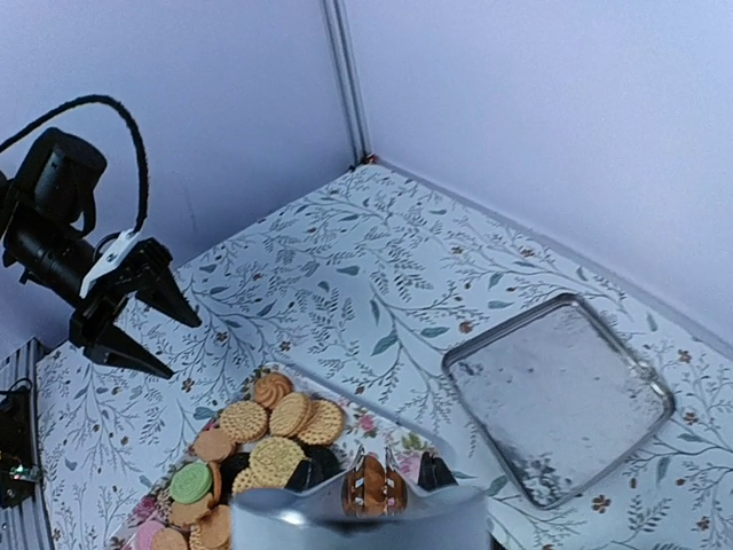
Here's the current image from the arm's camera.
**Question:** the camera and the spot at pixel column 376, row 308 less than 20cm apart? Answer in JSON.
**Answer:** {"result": false}

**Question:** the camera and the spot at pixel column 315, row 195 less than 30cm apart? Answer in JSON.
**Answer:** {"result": false}

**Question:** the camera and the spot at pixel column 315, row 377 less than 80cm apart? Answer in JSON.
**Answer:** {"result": true}

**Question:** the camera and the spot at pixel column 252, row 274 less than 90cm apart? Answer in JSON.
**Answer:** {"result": true}

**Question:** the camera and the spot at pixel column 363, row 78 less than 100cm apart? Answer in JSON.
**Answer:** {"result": true}

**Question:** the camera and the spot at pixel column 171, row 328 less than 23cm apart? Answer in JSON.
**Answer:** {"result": false}

